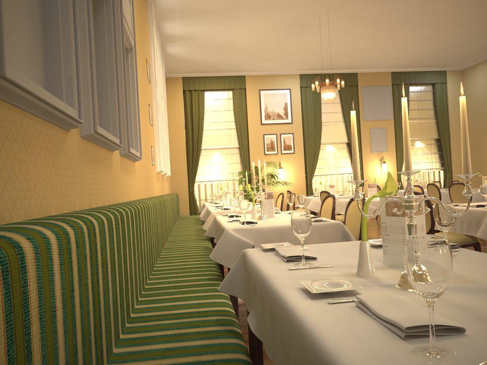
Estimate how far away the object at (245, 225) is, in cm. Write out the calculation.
Edge pixels: (236, 226), (255, 224)
Actual span ≈ 16.6 cm
Apparent span = √((255 − 236)² + (226 − 224)²) = 19 px
Focal length ≈ 420 px
Depth = focal length × actual span / apparent span = 420 × 16.6 / 19 = 366.9 cm
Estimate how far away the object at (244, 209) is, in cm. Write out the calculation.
Edge pixels: (246, 199), (244, 226)
Actual span ≈ 23.4 cm
Apparent span = √((246 − 244)² + (226 − 199)²) = 27 px
Depth = focal length × actual span / apparent span = 420 × 23.4 / 27 = 364.0 cm
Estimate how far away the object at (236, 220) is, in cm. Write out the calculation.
Edge pixels: (227, 221), (244, 221)
Actual span ≈ 17.4 cm
Apparent span = 244 − 227 = 17 px
Depth = focal length × actual span / apparent span = 420 × 17.4 / 17 = 429.9 cm
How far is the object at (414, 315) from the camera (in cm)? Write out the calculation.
Edge pixels: (356, 297), (465, 330)
Actual span ≈ 28.1 cm
Apparent span = √((465 − 356)² + (330 − 297)²) = 114 px
Depth = focal length × actual span / apparent span = 420 × 28.1 / 114 = 103.5 cm
